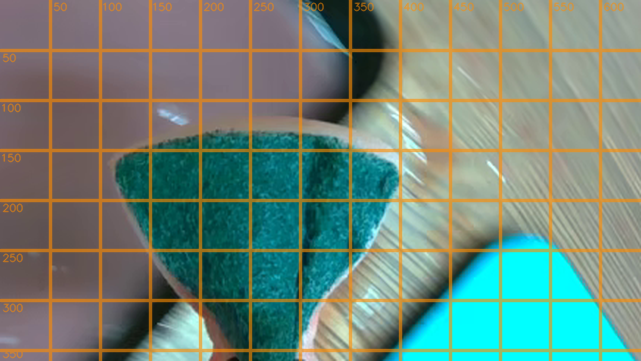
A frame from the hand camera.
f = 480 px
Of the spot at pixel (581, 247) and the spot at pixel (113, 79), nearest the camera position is the spot at pixel (113, 79).
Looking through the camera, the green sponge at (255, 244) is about 8.7 cm away.
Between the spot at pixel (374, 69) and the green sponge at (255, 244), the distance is 20.4 cm.
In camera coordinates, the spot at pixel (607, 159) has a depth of 35.5 cm.
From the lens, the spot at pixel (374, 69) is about 27.4 cm away.
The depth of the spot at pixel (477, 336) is 31.3 cm.
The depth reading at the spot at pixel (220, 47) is 23.0 cm.
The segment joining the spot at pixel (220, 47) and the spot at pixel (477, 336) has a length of 23.7 cm.
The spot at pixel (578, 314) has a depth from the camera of 34.1 cm.
